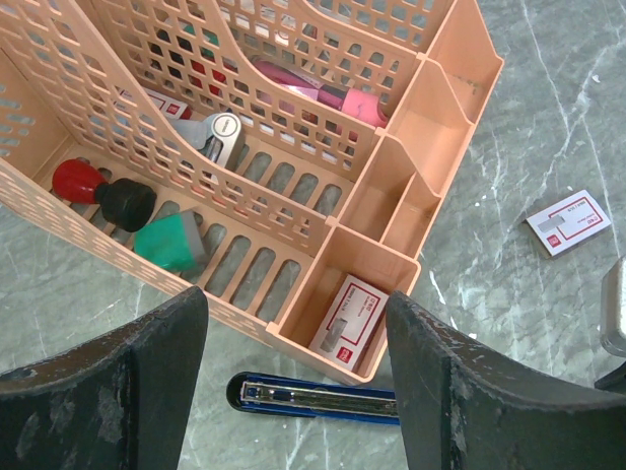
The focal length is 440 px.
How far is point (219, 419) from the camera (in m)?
0.328
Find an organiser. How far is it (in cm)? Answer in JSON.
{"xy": [5, 83], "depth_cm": 30.8}
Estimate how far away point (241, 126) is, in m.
0.386
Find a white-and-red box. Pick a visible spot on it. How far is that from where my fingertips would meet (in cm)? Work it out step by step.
Where the fingertips would meet: at (295, 297), depth ≈ 14.9 cm
White-and-red box: at (572, 218), depth ≈ 38.5 cm
Ahead = object depth - fingertip depth = 38.5 - 14.9 = 23.6 cm
Right of the fingertips ≈ 23.5 cm
Down from the fingertips ≈ -4.2 cm
Straight-line distance = sqrt(ahead^2 + right^2 + down^2) = sqrt(23.6^2 + 23.5^2 + (-4.2)^2) = 33.6 cm
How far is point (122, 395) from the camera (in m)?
0.084
